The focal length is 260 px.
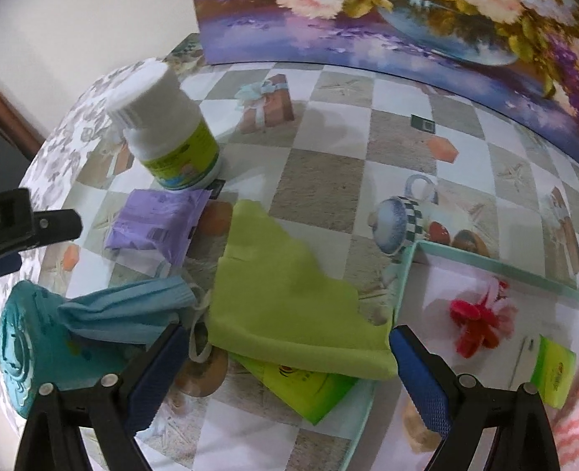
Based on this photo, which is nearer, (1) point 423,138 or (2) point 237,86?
(1) point 423,138

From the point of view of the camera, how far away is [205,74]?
11.39 inches

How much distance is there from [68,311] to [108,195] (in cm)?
16.1

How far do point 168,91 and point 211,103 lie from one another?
0.477 ft

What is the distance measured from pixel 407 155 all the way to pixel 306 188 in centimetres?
9.3

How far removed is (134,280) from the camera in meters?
0.180

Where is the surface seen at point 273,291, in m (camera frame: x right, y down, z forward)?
(-0.009, 0.031, 0.142)

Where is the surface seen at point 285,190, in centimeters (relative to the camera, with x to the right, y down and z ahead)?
(-0.3, -3.4, 19.4)

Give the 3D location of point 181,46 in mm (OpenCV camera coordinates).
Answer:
(-172, -310, 306)

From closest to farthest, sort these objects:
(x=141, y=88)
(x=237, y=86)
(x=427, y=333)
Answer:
(x=141, y=88), (x=427, y=333), (x=237, y=86)

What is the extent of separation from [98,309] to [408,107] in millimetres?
307

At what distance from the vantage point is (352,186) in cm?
18.9

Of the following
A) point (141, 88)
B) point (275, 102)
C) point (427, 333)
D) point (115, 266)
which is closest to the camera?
point (141, 88)

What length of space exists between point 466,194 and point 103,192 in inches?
13.85

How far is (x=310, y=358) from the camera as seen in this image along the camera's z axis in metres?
0.113

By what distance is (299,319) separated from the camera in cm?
13.3

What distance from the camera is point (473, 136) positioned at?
0.645ft

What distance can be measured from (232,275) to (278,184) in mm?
80

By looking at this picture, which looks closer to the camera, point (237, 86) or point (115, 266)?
point (115, 266)

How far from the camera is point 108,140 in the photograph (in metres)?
0.247

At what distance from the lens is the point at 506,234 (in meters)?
0.156

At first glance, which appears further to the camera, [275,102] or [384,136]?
[275,102]

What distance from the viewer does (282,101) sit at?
0.784 feet
